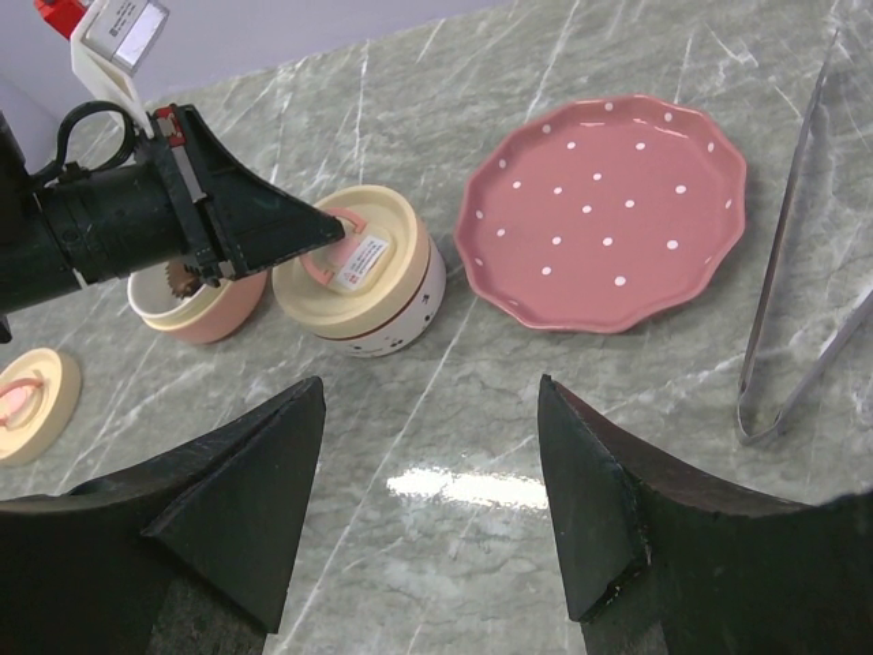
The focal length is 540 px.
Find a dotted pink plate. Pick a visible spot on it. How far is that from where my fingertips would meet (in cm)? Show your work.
Where the fingertips would meet: pixel (427, 391), depth ≈ 14.9 cm
Dotted pink plate: pixel (604, 212), depth ≈ 37.7 cm
Forward = object depth - fingertip depth = 37.7 - 14.9 = 22.8 cm
Right of the fingertips ≈ 11.7 cm
Down from the fingertips ≈ -9.8 cm
Total distance = √(forward² + right² + down²) = √(22.8² + 11.7² + (-9.8)²) = 27.4 cm
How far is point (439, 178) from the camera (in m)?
0.47
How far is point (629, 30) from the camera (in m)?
0.46
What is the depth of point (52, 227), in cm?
26.6
